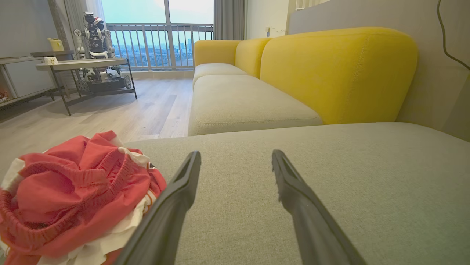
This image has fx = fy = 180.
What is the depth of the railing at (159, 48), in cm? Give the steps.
Actual size: about 86.6 cm
Edge pixels: (159, 23), (159, 69)
Size in pixels = 69 - 23 = 46 px
Distance = focal length * actual size / size in pixels = 180 * 86.6 / 46 = 338.9 cm
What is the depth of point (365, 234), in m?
0.233
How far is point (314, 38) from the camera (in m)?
0.908
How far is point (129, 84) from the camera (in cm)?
252.6
